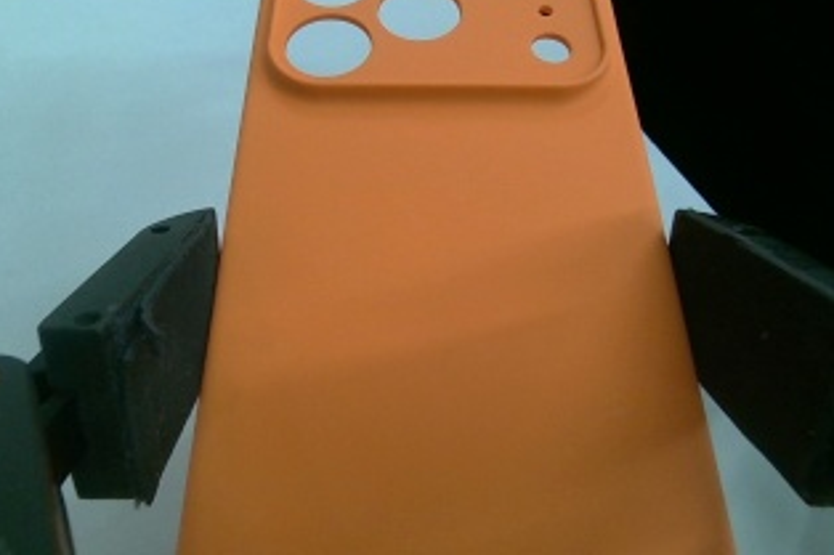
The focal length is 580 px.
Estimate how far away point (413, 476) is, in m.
0.071
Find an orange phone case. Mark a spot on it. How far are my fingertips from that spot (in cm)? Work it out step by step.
Where the fingertips would meet: at (433, 246), depth ≈ 11.2 cm
Orange phone case: at (450, 410), depth ≈ 7.5 cm
Forward = object depth - fingertip depth = 7.5 - 11.2 = -3.7 cm
Right of the fingertips ≈ -0.1 cm
Down from the fingertips ≈ 2.1 cm
Total distance = √(forward² + right² + down²) = √((-3.7)² + (-0.1)² + 2.1²) = 4.3 cm
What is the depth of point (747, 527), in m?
0.250
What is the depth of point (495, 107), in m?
0.096
